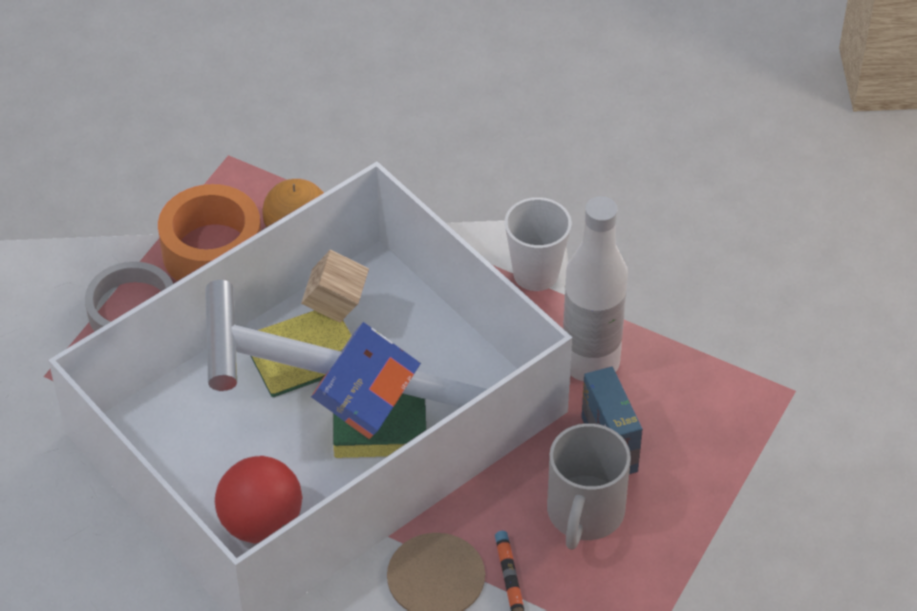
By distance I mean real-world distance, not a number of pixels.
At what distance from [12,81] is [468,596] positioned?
1.830m

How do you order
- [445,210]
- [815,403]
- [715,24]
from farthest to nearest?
[715,24] → [445,210] → [815,403]

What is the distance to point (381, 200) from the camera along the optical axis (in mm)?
2326

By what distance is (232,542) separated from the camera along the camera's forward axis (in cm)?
214.5

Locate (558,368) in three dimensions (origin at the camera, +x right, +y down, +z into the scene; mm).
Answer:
(97, 61, 2173)

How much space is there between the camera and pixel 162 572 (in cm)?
212.7

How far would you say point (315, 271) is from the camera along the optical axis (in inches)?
88.99

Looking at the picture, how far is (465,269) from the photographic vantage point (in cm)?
225.2

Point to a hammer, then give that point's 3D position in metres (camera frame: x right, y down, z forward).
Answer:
[293, 352], at (-0.156, 0.045, 2.127)

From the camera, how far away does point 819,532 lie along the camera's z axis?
3101mm

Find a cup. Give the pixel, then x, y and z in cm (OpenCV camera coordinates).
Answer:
(537,242), at (8.3, -6.7, 235.6)

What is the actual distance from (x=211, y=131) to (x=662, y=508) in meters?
1.603

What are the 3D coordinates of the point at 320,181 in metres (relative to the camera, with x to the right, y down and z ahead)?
(-0.216, -0.194, 3.515)

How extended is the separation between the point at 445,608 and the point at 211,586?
21.9cm

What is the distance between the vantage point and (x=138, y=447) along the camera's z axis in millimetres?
2215

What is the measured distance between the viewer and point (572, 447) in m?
2.149

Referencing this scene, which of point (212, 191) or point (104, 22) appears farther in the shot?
point (104, 22)

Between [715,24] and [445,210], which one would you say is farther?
[715,24]

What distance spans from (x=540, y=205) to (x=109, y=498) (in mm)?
533
